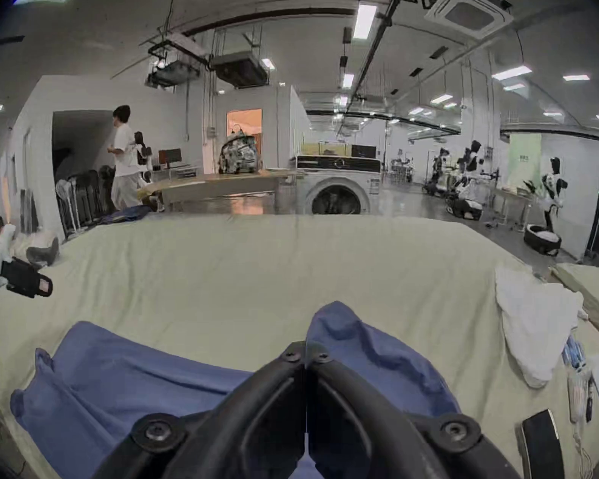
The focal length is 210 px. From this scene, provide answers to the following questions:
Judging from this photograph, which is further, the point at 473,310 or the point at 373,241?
the point at 373,241

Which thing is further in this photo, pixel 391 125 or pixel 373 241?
pixel 391 125

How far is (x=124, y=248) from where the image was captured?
59.2 cm

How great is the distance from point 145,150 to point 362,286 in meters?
4.199

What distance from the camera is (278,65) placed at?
573.0cm

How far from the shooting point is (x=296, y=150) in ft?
22.591

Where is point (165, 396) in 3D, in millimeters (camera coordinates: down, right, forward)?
(203, -179, 195)

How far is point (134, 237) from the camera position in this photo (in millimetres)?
687

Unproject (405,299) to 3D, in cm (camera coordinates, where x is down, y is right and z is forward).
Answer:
(12.0, 21.2, 38.5)

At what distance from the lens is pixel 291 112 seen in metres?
5.770

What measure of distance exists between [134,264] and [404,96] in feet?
29.591

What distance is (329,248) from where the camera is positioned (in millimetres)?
617

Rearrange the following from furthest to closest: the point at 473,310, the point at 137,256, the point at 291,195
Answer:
the point at 291,195
the point at 137,256
the point at 473,310

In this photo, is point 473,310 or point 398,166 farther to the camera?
point 398,166

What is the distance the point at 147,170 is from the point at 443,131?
8745mm

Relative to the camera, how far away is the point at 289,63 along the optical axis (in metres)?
5.704

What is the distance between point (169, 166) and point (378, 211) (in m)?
5.387

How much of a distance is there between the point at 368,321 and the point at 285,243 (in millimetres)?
371

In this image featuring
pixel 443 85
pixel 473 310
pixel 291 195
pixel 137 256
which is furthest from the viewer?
pixel 443 85

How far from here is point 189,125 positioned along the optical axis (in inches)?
202.86

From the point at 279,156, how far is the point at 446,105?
6.194m

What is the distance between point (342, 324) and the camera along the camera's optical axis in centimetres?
30.7

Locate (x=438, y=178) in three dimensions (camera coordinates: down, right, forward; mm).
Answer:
(-1909, 4223, 5505)
